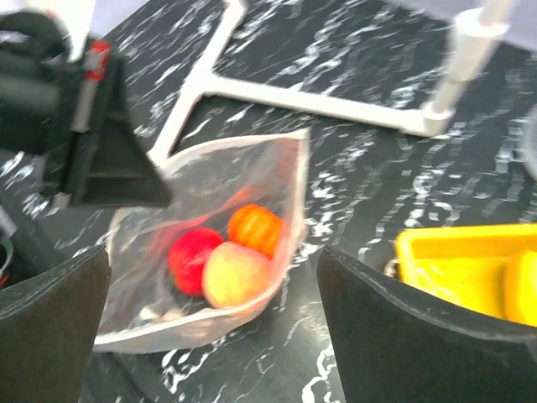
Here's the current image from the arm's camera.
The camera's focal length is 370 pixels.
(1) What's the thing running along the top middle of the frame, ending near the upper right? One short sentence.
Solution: It's a white frame or stand made of bars, with an upright post at the right end.
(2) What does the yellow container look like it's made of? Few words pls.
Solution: Probably plastic
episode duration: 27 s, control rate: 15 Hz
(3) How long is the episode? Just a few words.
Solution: 27 s
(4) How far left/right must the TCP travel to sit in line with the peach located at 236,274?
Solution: Lining my fingers up with the peach located at 236,274 takes a sideways move of 1.1 in right.
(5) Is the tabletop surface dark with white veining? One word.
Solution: Yes
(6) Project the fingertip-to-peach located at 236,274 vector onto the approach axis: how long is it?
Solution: Depth-wise, along the approach, the peach located at 236,274 lies in front of the fingers by 3.6 in.
